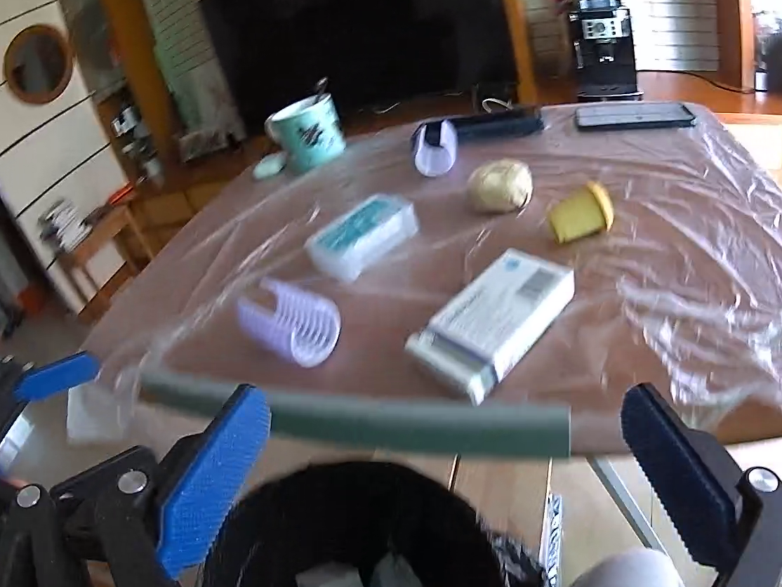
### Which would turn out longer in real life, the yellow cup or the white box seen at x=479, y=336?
The white box

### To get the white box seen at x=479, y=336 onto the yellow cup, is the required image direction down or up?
Up

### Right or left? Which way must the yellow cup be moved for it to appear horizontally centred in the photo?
Left

